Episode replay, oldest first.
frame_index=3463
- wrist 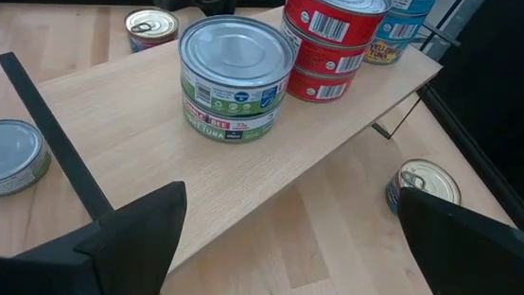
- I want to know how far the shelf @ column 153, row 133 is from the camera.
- From the viewpoint of this photo, the shelf @ column 153, row 133 is 241 millimeters away.
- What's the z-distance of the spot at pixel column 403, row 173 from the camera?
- Measured from the camera, the spot at pixel column 403, row 173 is 395 millimeters away.
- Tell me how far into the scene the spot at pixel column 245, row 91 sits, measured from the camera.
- The estimated depth of the spot at pixel column 245, row 91 from the camera is 205 millimeters.
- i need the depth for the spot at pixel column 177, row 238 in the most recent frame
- The spot at pixel column 177, row 238 in the most recent frame is at a depth of 99 millimeters.
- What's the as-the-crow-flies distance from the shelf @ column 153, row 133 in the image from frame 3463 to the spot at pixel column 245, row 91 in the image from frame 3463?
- The straight-line distance between the shelf @ column 153, row 133 in the image from frame 3463 and the spot at pixel column 245, row 91 in the image from frame 3463 is 86 millimeters.
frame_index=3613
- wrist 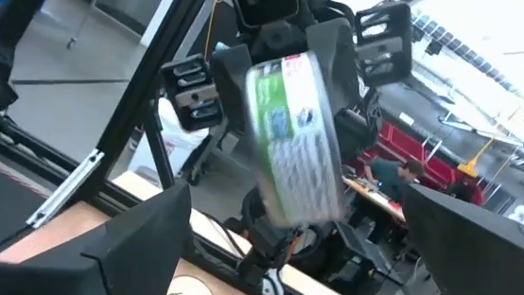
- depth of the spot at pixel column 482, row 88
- The distance from the camera to the spot at pixel column 482, row 88 is 4104 millimeters.
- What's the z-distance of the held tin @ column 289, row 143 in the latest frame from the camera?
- The held tin @ column 289, row 143 in the latest frame sits 123 millimeters from the camera.
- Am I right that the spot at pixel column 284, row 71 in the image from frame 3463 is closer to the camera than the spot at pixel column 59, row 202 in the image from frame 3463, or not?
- yes
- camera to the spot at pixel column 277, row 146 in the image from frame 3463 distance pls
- The depth of the spot at pixel column 277, row 146 in the image from frame 3463 is 254 millimeters.
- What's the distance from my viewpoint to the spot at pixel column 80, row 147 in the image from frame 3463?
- The z-distance from the camera to the spot at pixel column 80, row 147 in the image from frame 3463 is 223 millimeters.
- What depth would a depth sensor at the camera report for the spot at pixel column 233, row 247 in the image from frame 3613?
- The scene depth at the spot at pixel column 233, row 247 in the image from frame 3613 is 706 millimeters.
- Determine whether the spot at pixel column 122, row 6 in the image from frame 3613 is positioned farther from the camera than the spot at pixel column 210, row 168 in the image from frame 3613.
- yes
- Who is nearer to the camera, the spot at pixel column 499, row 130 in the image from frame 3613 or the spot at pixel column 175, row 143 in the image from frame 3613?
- Of the spot at pixel column 499, row 130 in the image from frame 3613 and the spot at pixel column 175, row 143 in the image from frame 3613, nearest the camera position is the spot at pixel column 175, row 143 in the image from frame 3613.
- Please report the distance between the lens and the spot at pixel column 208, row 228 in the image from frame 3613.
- The spot at pixel column 208, row 228 in the image from frame 3613 lies at roughly 727 millimeters from the camera.
